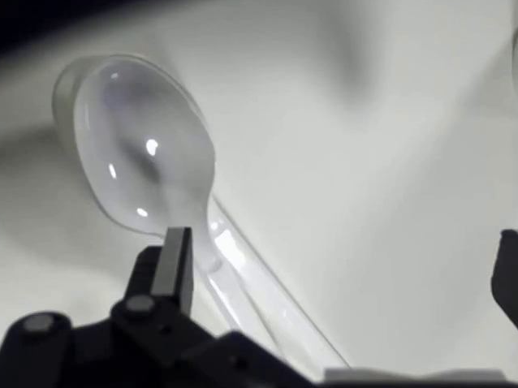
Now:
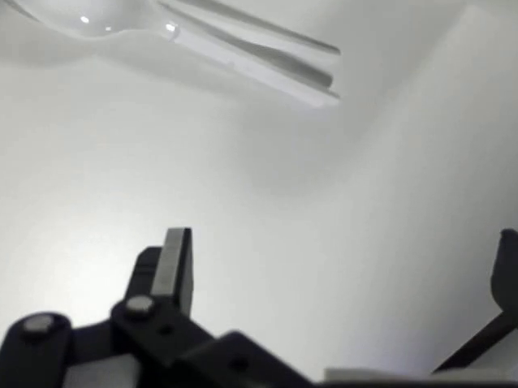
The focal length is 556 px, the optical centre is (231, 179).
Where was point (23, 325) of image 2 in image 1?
on the gripper
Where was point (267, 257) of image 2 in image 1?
out of view
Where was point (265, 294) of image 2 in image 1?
out of view
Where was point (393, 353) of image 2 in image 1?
out of view
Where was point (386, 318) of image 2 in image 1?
out of view
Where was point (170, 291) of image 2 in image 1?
on the gripper
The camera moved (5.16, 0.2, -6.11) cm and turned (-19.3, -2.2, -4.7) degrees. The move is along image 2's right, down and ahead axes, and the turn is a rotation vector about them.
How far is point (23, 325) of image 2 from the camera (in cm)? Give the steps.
Match in image 1: it moves with the camera, so can't triangulate
Depth by eye ≈ 10.8 cm
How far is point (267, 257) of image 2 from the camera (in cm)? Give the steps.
Match in image 1: out of view, so can't triangulate
Depth by eye ≈ 31.9 cm
